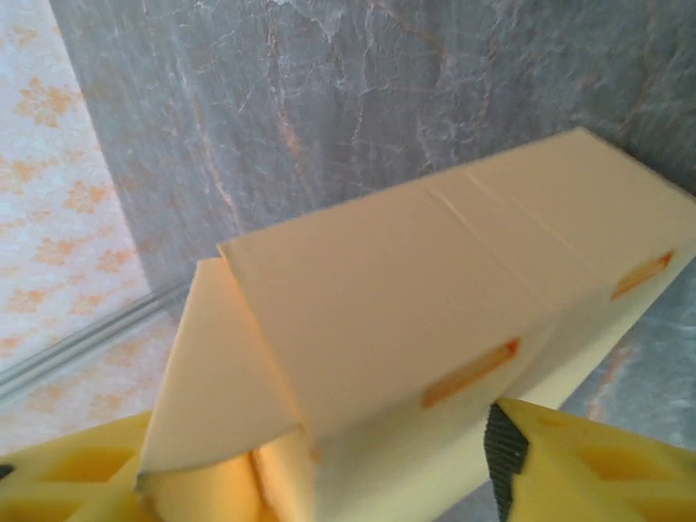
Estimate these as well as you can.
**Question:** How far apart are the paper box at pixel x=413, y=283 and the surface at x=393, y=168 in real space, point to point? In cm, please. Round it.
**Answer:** 10cm.

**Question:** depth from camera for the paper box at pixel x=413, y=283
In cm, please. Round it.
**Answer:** 8cm.

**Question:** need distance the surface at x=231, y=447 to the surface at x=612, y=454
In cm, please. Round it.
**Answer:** 6cm.

